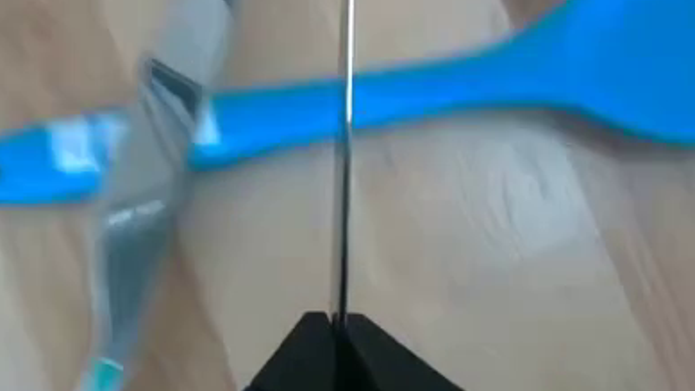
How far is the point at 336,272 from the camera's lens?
0.433 ft

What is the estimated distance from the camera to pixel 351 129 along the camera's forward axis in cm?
13.3

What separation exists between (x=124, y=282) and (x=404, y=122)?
71mm

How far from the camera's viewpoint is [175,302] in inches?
5.26

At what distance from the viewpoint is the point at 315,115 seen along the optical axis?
0.406 feet

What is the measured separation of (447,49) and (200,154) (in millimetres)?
59

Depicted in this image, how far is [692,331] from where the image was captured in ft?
0.417

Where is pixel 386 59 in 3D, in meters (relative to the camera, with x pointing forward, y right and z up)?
(0.136, 0.008, 0.030)

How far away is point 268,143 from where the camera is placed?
4.92 inches

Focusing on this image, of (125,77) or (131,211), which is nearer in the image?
(131,211)

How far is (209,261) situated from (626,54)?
96 millimetres

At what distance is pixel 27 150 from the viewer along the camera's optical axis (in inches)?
5.00

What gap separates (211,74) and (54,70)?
0.041 meters

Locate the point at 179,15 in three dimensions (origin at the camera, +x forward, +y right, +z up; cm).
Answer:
(12.6, -3.7, 3.9)

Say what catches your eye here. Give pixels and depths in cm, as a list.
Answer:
- blue spoon (426, 75): 12.2 cm

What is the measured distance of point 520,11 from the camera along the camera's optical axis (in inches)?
5.31
